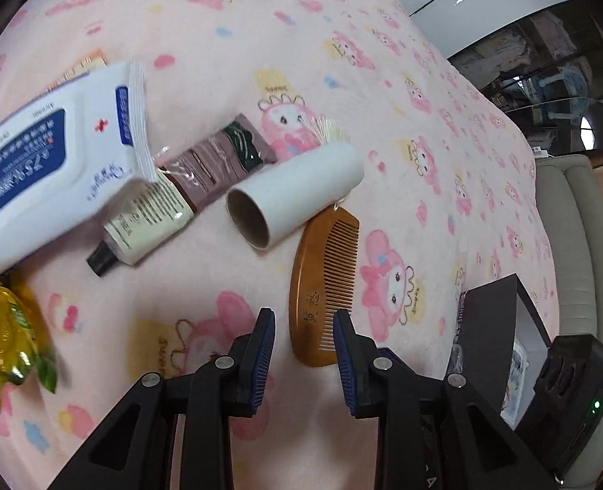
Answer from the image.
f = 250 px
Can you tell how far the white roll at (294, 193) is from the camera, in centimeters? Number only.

14

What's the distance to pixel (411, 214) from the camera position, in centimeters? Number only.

25

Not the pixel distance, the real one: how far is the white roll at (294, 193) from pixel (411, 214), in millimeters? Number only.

164

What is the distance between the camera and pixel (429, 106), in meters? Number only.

0.38

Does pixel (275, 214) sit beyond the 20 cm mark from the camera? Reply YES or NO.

NO.

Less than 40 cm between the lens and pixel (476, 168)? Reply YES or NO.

NO.

